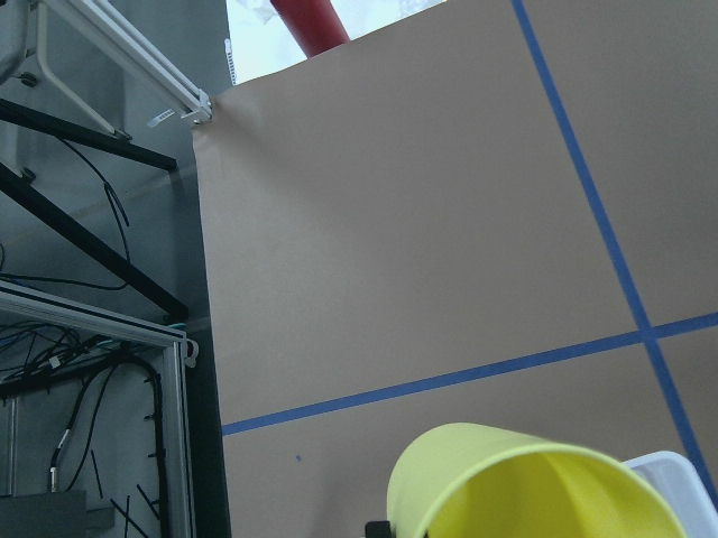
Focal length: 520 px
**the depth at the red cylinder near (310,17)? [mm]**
Maybe 605 millimeters.

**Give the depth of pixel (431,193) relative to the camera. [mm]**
Pixel (431,193) sits about 513 millimeters away.

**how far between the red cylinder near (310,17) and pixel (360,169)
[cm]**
Looks like 20.5 centimeters.

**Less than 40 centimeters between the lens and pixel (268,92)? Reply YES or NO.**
NO

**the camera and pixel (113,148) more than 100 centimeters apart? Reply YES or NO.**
YES

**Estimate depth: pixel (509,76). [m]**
0.520 meters, roughly.

